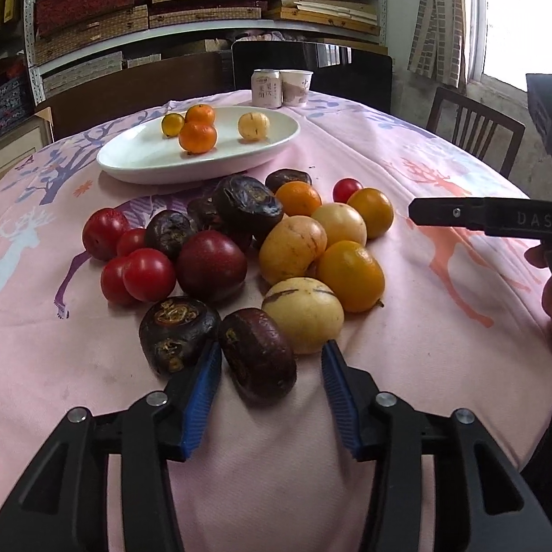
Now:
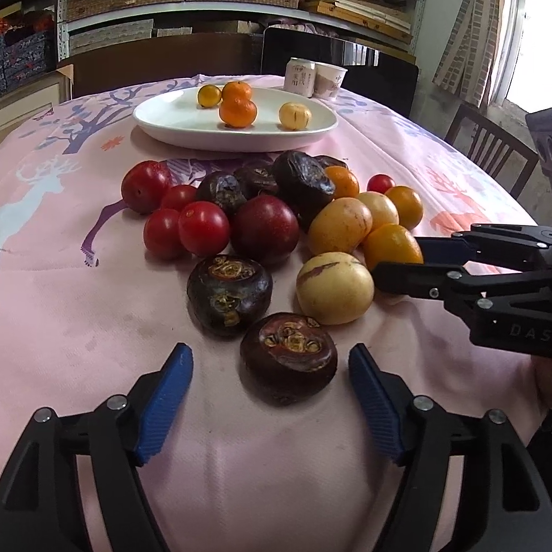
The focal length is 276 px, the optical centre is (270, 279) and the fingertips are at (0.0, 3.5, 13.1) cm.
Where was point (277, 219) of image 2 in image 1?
[215, 255]
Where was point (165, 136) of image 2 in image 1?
[127, 176]
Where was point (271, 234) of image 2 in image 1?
[210, 271]
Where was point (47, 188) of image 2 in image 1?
[25, 242]
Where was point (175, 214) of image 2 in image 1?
[125, 262]
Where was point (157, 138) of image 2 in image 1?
[121, 179]
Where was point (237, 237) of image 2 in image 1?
[182, 278]
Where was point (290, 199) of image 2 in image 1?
[237, 228]
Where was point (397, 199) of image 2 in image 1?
[362, 204]
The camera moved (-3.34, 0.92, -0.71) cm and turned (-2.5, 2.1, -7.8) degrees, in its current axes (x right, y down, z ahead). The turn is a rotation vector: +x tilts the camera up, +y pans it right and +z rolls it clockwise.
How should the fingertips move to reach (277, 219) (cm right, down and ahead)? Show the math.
In image 1: (215, 255)
Lens distortion: small
With the camera's turn undone = (215, 255) rotated by (2.5, -2.1, 7.8) degrees = (209, 235)
Shift in x = 209 - 277 = -68 px
Pixels from centre = 209 - 270 = -61 px
Depth = (focal length * move right - pixels from centre * move ahead) / shift = (276 * (-3.34) - (-61) * (-0.71)) / (-68) = (-921.84 - 43.31) / (-68) = -965.15 / (-68) = 14.2 cm
Right of the camera = (x - centre x) * depth / focal length = (277 - 270) * 14.2 / 276 = 0.4 cm
Down from the camera = (y - centre y) * depth / focal length = (219 - 279) * 14.2 / 276 = -3.1 cm
From the fingertips = (right, down, depth) - fingertips = (0.4, -3.1, 14.2) - (0.0, 3.5, 13.1) = (0.4, -6.6, 1.1) cm
If I closed now, would that point be between the fingertips? no
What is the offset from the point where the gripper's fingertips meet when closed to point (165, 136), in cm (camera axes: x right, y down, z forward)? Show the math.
In image 1: (127, 176)
Lens distortion: too large to triangulate
Depth by eye ≈ 22.4 cm
Right of the camera ≈ -10.0 cm
Down from the camera ≈ -13.7 cm
From the fingertips = (right, down, depth) - fingertips = (-10.0, -13.7, 22.4) - (0.0, 3.5, 13.1) = (-10.0, -17.2, 9.3) cm
If I closed now, would that point be between the fingertips? no
